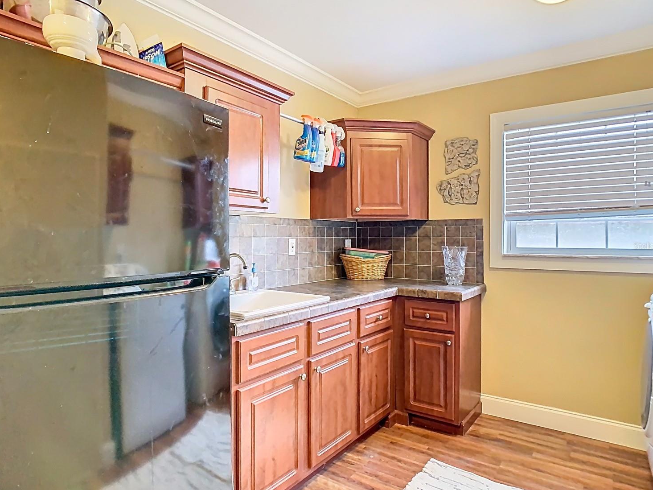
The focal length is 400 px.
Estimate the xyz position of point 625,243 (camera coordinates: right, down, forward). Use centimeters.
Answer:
(183, -1, 252)

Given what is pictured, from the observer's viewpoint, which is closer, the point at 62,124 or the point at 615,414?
the point at 62,124

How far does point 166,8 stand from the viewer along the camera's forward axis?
6.56ft

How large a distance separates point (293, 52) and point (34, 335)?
2349 mm

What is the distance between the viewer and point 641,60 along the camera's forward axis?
243 cm

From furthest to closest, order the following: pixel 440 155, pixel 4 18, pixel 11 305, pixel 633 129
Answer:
pixel 440 155, pixel 633 129, pixel 4 18, pixel 11 305

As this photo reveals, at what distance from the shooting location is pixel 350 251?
320cm

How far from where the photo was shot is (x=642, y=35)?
2384 mm

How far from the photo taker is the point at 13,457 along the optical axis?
0.83 metres

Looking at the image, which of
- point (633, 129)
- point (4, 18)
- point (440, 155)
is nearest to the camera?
point (4, 18)

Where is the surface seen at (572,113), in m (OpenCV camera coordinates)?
(1.57, -0.84, 2.61)

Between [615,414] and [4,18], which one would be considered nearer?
[4,18]

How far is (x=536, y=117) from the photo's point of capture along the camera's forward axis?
8.93 ft

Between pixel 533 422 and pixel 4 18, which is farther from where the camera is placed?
pixel 533 422

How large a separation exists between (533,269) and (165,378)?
2.47 meters

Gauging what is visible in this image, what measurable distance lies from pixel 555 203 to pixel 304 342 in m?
1.93

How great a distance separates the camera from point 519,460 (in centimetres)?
228

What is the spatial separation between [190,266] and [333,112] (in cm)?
235

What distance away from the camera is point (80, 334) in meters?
0.92

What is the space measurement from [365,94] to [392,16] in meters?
1.20

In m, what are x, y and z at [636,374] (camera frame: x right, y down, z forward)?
(1.85, 0.77, 2.45)

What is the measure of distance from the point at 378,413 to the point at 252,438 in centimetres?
114

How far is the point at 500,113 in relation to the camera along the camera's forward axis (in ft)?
9.34
